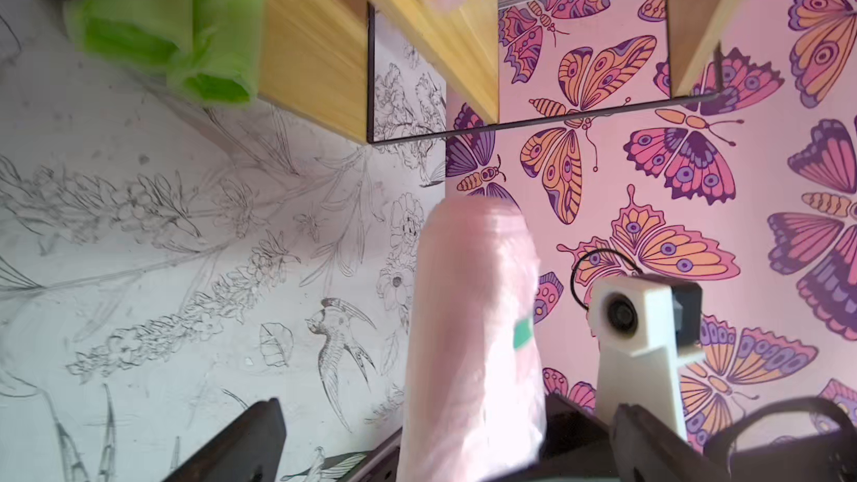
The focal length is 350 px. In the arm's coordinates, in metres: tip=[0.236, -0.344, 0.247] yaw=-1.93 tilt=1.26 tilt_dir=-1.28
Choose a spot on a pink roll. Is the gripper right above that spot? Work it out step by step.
Pink roll: pixel (475, 423)
Going straight down, the gripper lands at: (35, 355)
Error right in the picture ≈ 0.026 m
Error up in the picture ≈ -0.009 m
Picture right, in the arm's axes = (cos(yaw), sin(yaw)) = (cos(-1.93), sin(-1.93)) = (-0.352, -0.936)
Picture up, in the arm's axes = (-sin(yaw), cos(yaw)) = (0.936, -0.352)
Move = error right × picture right + error up × picture up = 0.026 × (-0.352, -0.936) + (-0.009) × (0.936, -0.352) = (-0.018, -0.021) m
Target = tip + move = (0.236, -0.344) + (-0.018, -0.021) = (0.218, -0.365) m
Length of the move = √((-0.018)² + (-0.021)²) = 0.028 m
Lined up (within 0.02 m)? 0.028 ≥ 0.02, so no
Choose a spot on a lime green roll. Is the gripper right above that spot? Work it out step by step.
Lime green roll: pixel (214, 73)
Going straight down, the gripper lands at: (35, 355)
Error right in the picture ≈ 0.039 m
Error up in the picture ≈ 0.156 m
Picture right, in the arm's axes = (cos(yaw), sin(yaw)) = (cos(-1.93), sin(-1.93)) = (-0.352, -0.936)
Picture up, in the arm's axes = (-sin(yaw), cos(yaw)) = (0.936, -0.352)
Move = error right × picture right + error up × picture up = 0.039 × (-0.352, -0.936) + 0.156 × (0.936, -0.352) = (0.132, -0.091) m
Target = tip + move = (0.236, -0.344) + (0.132, -0.091) = (0.368, -0.435) m
Length of the move = √(0.132² + (-0.091)²) = 0.160 m
Lined up (within 0.02 m)? 0.160 ≥ 0.02, so no
